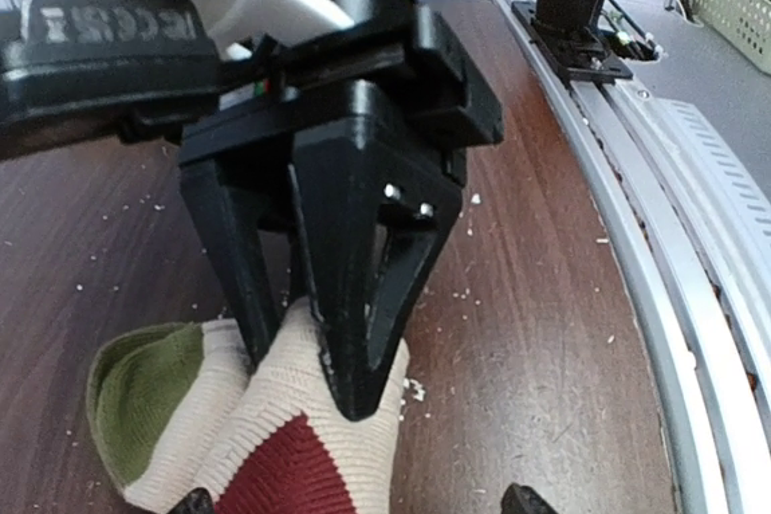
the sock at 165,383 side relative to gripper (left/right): Left
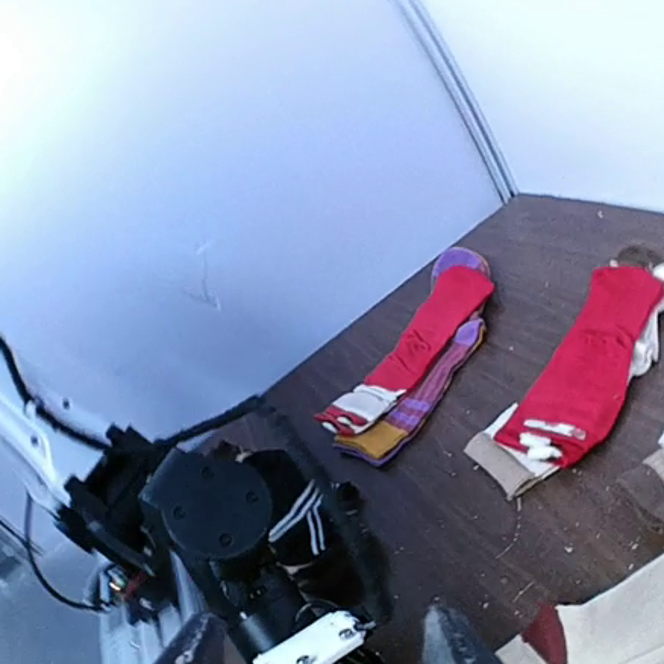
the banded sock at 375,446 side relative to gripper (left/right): Right
